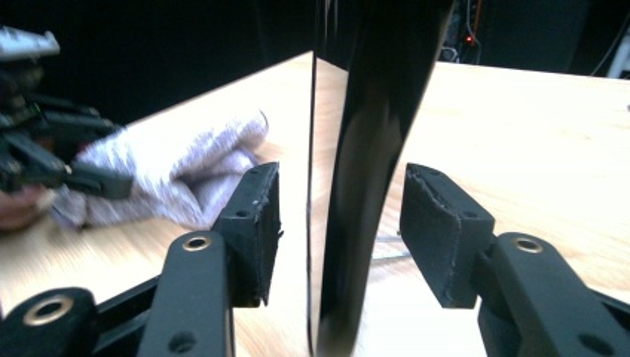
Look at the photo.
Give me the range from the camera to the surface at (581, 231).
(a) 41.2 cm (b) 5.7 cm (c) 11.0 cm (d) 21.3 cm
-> d
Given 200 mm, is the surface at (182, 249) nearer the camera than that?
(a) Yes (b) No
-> a
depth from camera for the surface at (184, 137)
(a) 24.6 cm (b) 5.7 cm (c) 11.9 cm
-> a
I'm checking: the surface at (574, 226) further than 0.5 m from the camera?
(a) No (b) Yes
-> a
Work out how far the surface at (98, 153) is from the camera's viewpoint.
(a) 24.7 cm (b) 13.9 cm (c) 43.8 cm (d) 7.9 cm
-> a
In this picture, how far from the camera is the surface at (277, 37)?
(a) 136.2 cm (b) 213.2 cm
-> a
